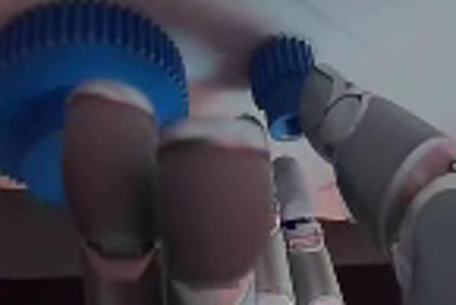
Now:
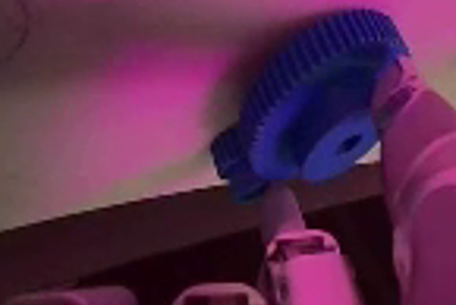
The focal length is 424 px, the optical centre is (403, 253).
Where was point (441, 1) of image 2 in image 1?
out of view
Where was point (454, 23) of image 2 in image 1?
out of view
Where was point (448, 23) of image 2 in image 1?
out of view
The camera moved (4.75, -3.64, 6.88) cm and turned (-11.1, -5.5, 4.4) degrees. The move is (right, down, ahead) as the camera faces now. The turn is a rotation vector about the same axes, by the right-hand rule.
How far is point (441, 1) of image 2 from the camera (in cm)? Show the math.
In image 1: out of view, so can't triangulate
Depth: about 13.8 cm
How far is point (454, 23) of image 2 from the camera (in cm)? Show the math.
In image 1: out of view, so can't triangulate
Depth: about 15.7 cm
